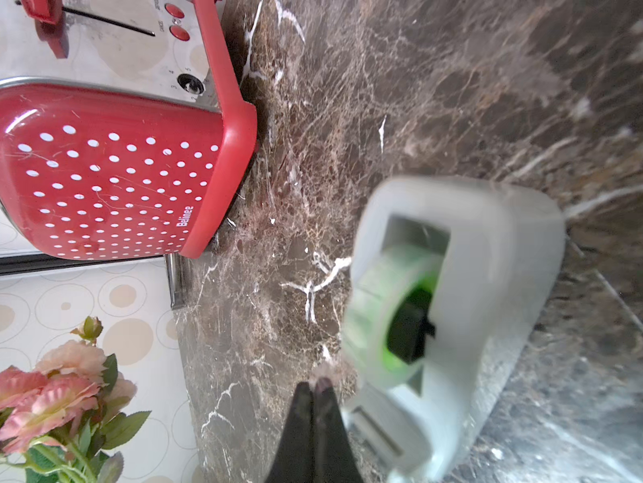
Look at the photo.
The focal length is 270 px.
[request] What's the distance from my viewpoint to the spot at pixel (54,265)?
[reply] It's about 62.2cm away.
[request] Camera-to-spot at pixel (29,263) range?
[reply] 60.0cm.
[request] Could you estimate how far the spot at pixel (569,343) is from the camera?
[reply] I'd estimate 10.1cm.
